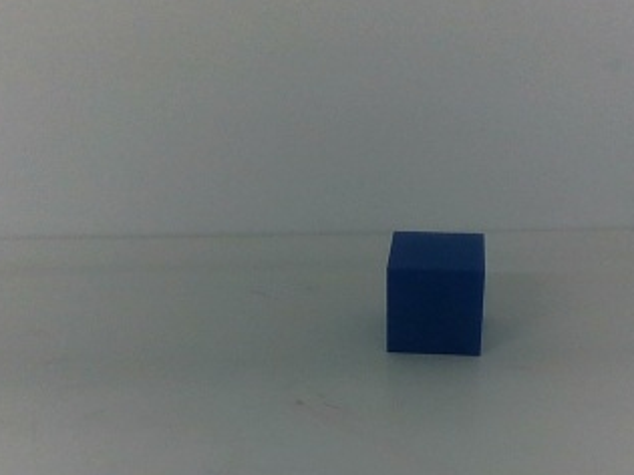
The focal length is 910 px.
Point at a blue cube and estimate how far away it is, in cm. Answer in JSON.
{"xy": [435, 258], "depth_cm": 47.4}
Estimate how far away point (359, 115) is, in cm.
61.3
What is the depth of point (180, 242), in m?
0.64
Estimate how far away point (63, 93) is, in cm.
61.0
